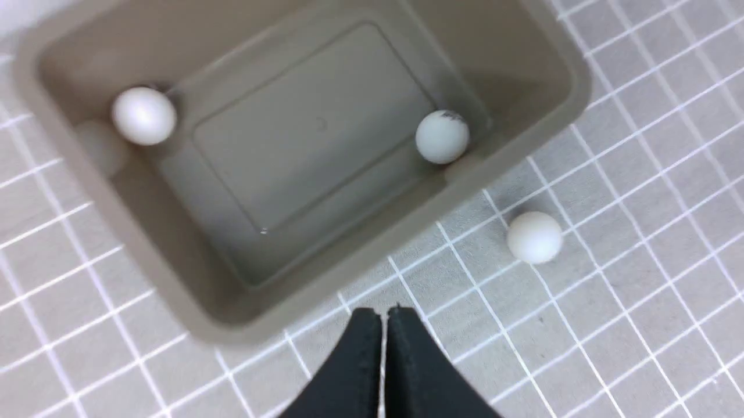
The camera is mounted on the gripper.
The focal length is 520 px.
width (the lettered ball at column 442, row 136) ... 4.3 cm
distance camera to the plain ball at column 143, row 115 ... 36.0 cm
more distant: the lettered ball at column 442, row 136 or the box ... the lettered ball
